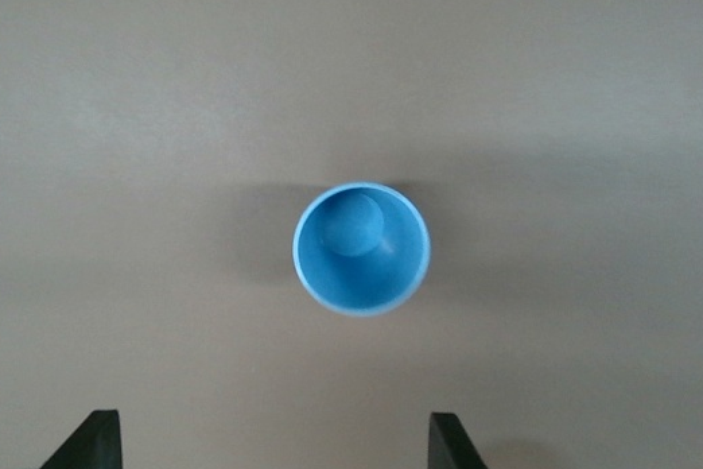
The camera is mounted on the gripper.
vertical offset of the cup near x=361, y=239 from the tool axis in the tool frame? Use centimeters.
The up/down offset of the cup near x=361, y=239 from the tool axis, in the gripper frame, is 4.5 centimeters up.
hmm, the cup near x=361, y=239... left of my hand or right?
The lateral correction needed for the cup near x=361, y=239 is to the right.
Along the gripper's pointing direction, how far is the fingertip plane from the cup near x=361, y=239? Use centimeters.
The fingertips would come level with the cup near x=361, y=239 after a forward move of 25.6 centimeters.
